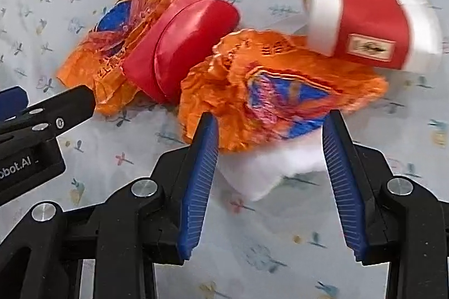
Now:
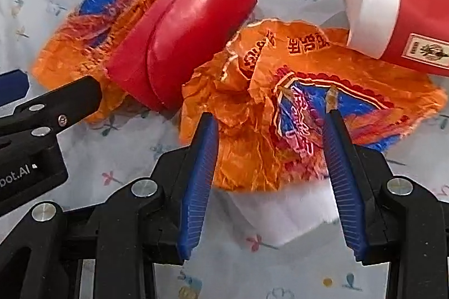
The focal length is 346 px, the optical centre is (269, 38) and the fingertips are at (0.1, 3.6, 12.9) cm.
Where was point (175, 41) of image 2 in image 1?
[175, 48]
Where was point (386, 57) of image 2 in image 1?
[336, 55]
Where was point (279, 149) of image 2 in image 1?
[250, 119]
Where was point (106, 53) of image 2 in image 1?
[121, 59]
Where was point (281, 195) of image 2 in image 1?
[252, 155]
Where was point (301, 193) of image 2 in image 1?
[267, 153]
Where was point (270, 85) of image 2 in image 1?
[243, 74]
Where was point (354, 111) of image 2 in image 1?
[313, 97]
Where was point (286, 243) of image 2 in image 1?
[259, 200]
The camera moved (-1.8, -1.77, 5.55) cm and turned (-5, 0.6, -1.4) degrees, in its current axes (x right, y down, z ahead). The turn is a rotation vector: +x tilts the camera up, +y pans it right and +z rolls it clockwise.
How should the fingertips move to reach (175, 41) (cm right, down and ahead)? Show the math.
Same point in image 1: (175, 48)
Lens distortion: small
Without the rotation = (175, 48) rotated by (5, -0.6, 1.4) degrees = (171, 15)
Disparity in y = 15 - 41 = -26 px
Pixels from centre = 15 - 38 = -23 px
Depth = (focal length × move down - pixels from centre × move ahead) / disparity = (346 × (-1.77) - (-23) × 5.55) / (-26) = (-612.42 - (-127.65)) / (-26) = -484.77 / (-26) = 18.6 cm
Right of the camera ≈ -5.2 cm
Down from the camera ≈ 0.2 cm
From the fingertips = (right, down, depth) - fingertips = (-5.2, 0.2, 18.6) - (0.1, 3.6, 12.9) = (-5.3, -3.4, 5.7) cm
Between the fingers? no
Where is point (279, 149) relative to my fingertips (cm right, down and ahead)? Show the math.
Same point in image 1: (250, 119)
Lens distortion: small
Without the rotation = (250, 119) rotated by (5, -0.6, 1.4) degrees = (245, 87)
Disparity in y = 87 - 149 = -62 px
Pixels from centre = 87 - 38 = 49 px
Depth = (focal length × move down - pixels from centre × move ahead) / disparity = (346 × (-1.77) - 49 × 5.55) / (-62) = (-612.42 - 271.95) / (-62) = -884.37 / (-62) = 14.3 cm
Right of the camera ≈ 0.5 cm
Down from the camera ≈ 4.8 cm
From the fingertips = (right, down, depth) - fingertips = (0.5, 4.8, 14.3) - (0.1, 3.6, 12.9) = (0.4, 1.2, 1.4) cm
Between the fingers? maybe
